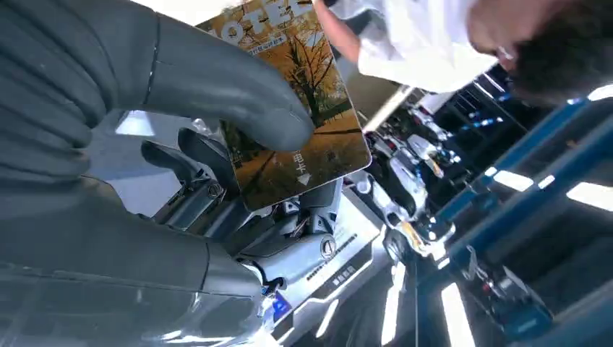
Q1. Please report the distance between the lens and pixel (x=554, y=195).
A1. About 3.50 m

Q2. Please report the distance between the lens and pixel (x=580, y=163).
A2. About 3.35 m

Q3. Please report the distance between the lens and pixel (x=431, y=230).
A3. About 2.10 m

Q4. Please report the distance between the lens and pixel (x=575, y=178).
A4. About 3.42 m

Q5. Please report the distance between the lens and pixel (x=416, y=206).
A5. About 1.98 m

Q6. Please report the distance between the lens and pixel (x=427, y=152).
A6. About 4.01 m

